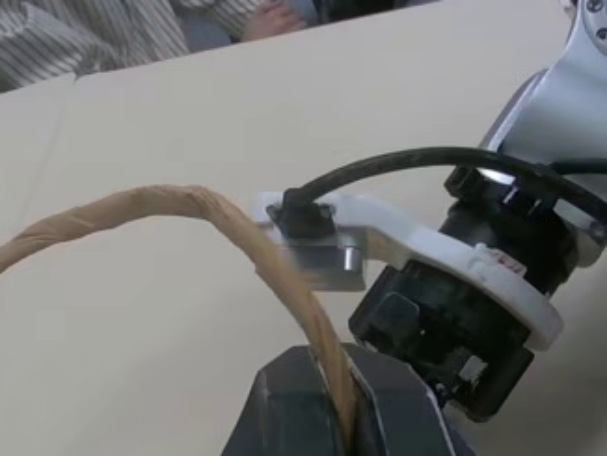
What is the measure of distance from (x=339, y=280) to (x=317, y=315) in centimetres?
18.6

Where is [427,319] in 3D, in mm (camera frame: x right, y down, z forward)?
(41, 31, 246)

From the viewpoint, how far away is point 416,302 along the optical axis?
0.815 ft

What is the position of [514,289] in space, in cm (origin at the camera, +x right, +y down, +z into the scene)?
(6.7, 2.0, 24.0)

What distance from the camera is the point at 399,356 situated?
0.247 m

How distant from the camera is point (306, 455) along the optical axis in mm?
66

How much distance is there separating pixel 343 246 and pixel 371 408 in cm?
18.8

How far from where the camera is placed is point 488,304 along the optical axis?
9.63 inches

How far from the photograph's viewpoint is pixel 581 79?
0.882ft

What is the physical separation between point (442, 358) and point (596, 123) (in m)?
0.095

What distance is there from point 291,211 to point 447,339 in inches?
2.68

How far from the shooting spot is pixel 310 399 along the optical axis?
0.239ft

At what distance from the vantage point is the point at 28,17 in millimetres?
956

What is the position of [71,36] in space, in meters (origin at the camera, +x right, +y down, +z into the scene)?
(-0.311, -0.255, 0.995)

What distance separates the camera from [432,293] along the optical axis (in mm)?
248

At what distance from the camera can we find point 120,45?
106.9 centimetres
